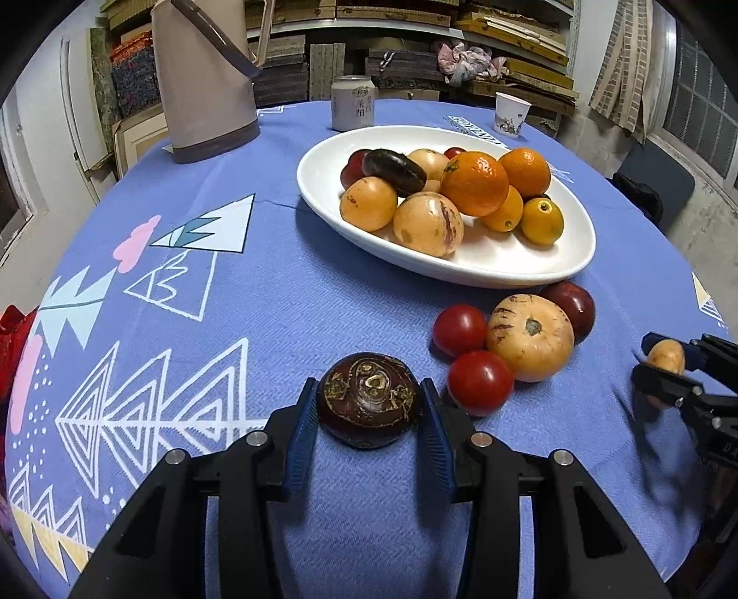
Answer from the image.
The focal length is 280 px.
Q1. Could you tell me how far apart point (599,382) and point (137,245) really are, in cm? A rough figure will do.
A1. 39 centimetres

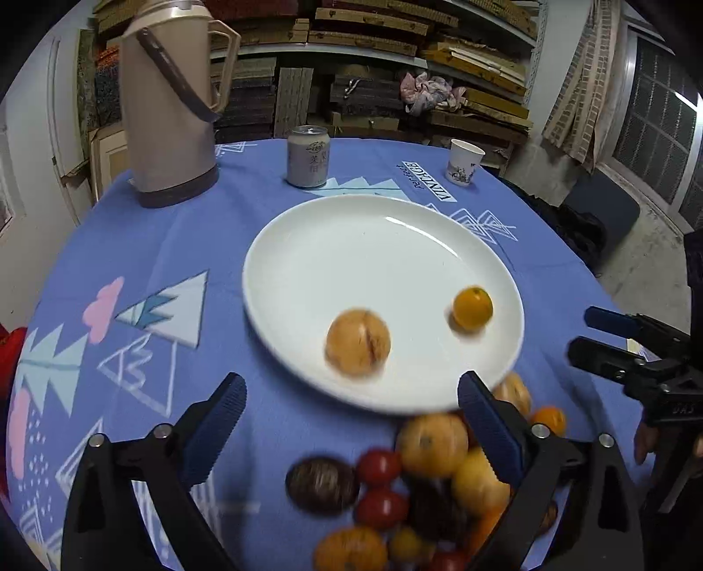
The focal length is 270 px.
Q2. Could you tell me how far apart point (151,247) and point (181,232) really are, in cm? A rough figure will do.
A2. 4 centimetres

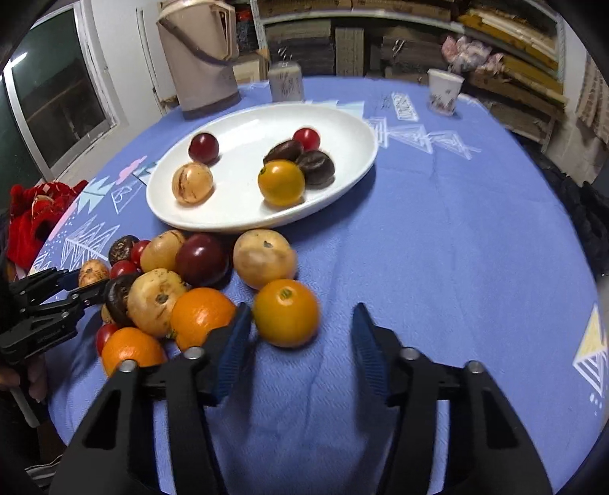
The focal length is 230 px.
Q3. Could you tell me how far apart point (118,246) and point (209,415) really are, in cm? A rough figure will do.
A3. 18 centimetres

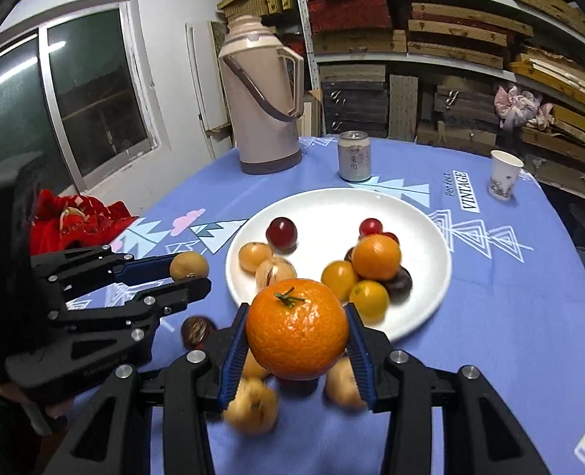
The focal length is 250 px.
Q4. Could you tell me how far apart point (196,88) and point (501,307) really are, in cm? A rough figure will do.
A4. 177 centimetres

